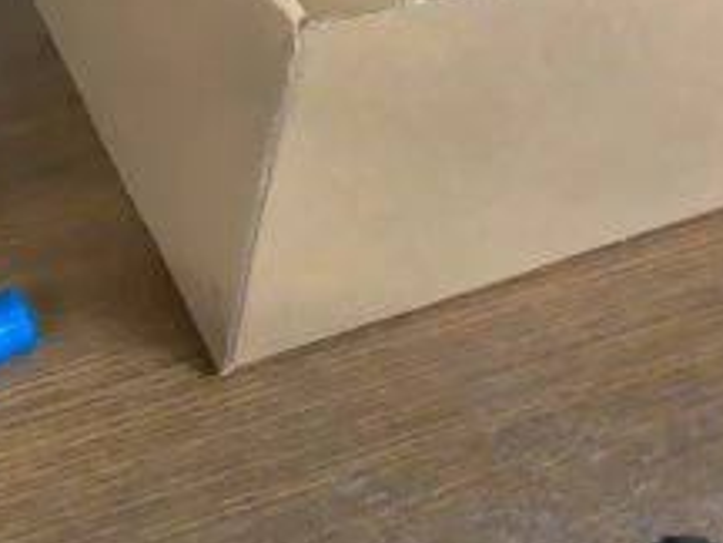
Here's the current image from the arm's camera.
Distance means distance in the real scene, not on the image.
- What distance is there between the spot at pixel [8, 273] and the spot at pixel [239, 182]?
- 0.078 m
- Check whether the distance from the camera to the spot at pixel [527, 222] is below 0.11 m. True or false?
- False
- How much is the distance from the spot at pixel [527, 222] to the spot at pixel [550, 346]?
- 0.036 m
- How far is the spot at pixel [8, 273] from where the picture was taken?
- 0.247 m
